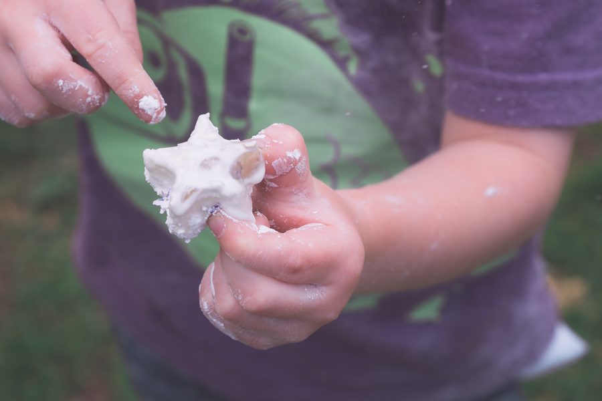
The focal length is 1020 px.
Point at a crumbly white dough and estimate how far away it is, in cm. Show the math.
Pixel: (204, 178)
Edges: (153, 202), (261, 157)
Apparent size = sqrt((261 - 153)^2 + (202 - 157)^2) = 117 px
Real size ≈ 4.0 cm
Distance from the camera = focal length * real size / apparent size = 1020 * 4.0 / 117 = 34.9 cm
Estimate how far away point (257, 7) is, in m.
0.450
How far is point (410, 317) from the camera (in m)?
0.515
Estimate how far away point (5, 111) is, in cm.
40.1
